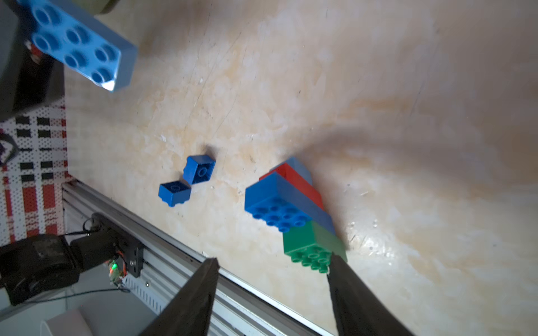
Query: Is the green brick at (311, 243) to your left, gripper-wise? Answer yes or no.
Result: no
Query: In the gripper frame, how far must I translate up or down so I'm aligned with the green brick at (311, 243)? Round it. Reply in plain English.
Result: The gripper's vertical error to the green brick at (311, 243), expressed in its own frame, is 3 centimeters down.
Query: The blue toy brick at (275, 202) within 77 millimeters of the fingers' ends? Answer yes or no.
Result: yes
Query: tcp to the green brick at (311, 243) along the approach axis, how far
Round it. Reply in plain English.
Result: For the fingertips to be even with the green brick at (311, 243), the arm must advance 4 centimeters.
